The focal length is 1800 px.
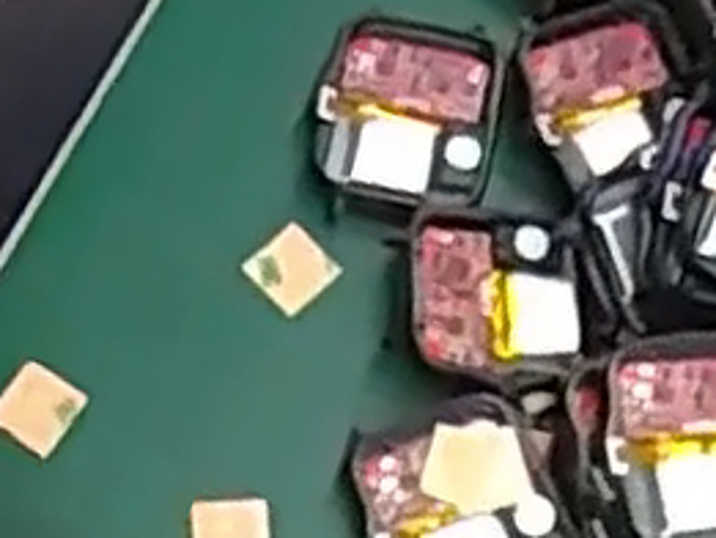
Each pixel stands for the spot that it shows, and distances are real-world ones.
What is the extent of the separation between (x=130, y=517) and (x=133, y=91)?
0.098 meters

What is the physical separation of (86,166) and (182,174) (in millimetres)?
21

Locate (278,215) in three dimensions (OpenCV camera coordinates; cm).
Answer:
(-1.7, -1.1, 38.6)

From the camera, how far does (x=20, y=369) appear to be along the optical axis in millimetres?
367

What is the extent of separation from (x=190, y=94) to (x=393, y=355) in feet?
0.250

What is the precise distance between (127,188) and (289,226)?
0.119 ft

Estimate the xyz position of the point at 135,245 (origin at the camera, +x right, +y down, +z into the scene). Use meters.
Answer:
(-0.047, -0.005, 0.383)

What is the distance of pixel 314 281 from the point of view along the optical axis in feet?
1.252

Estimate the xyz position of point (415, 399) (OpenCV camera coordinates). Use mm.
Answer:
(12, 26, 367)

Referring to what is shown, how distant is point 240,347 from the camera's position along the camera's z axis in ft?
1.233

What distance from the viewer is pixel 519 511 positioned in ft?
1.174

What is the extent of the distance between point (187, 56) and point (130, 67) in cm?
1.3

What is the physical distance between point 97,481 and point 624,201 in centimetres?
12.1

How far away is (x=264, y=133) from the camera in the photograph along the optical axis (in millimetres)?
391

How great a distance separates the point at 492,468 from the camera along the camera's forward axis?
36.0cm

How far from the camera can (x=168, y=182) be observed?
38.8 centimetres

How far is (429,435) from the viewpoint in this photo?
1.192 ft

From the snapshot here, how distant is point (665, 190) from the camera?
0.364m
